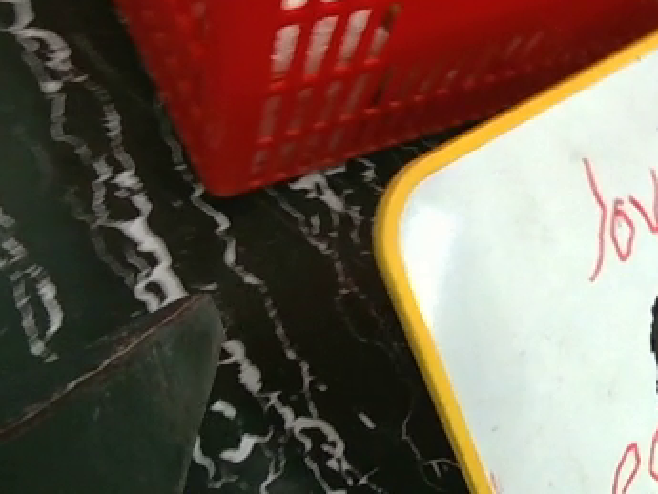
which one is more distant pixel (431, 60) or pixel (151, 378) That would be pixel (431, 60).
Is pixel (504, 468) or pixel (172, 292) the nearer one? Going with pixel (504, 468).
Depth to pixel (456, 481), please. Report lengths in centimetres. 37.1 centimeters or so.
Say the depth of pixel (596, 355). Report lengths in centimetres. Its depth is about 27.7 centimeters.
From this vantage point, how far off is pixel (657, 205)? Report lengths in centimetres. Somewhere near 29.0 centimeters.
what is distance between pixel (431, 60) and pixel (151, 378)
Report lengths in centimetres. Around 26.5 centimeters.
